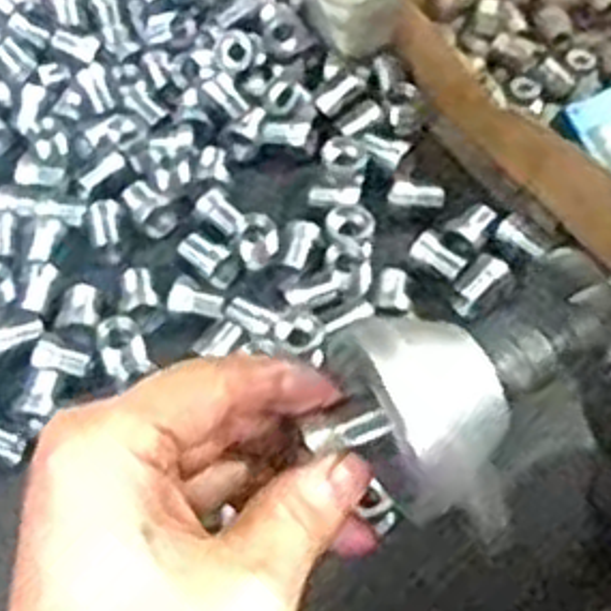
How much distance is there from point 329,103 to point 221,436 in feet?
1.021

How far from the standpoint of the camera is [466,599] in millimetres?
487

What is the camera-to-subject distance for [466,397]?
1.089 feet

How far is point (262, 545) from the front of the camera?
0.996ft

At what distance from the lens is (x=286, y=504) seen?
316mm

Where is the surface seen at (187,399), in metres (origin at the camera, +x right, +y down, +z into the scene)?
(-0.028, 0.022, 0.310)

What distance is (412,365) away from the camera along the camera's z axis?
12.98 inches

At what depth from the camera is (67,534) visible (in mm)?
290

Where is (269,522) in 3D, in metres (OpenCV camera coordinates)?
(-0.009, 0.051, 0.311)

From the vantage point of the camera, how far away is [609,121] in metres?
0.587

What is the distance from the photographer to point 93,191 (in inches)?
23.30

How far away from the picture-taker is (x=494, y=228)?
57.1 centimetres

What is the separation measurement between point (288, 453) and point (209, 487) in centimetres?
2.4

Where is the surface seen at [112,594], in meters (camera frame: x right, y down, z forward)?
(-0.043, 0.063, 0.287)

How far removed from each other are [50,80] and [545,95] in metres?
0.238
